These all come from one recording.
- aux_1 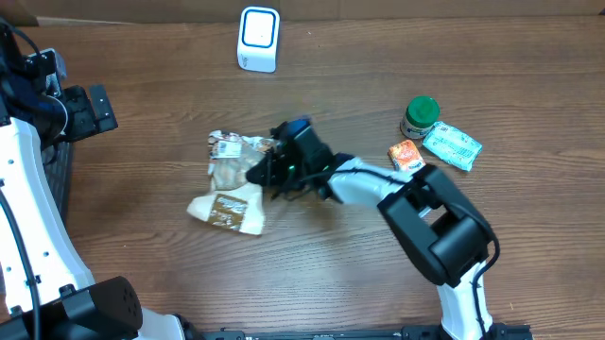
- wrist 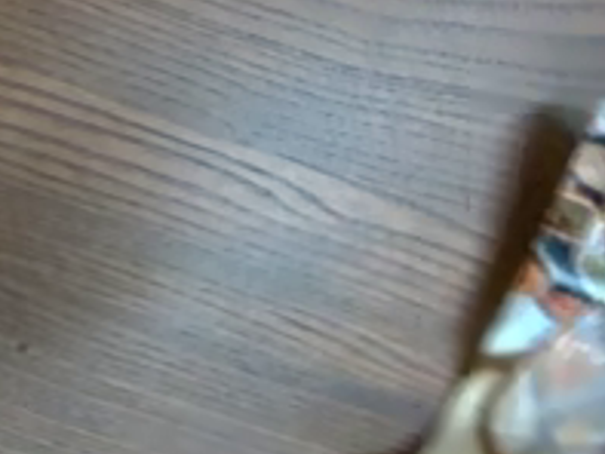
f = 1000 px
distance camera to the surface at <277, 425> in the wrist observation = 38.6 centimetres
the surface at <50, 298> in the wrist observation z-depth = 36.4 centimetres
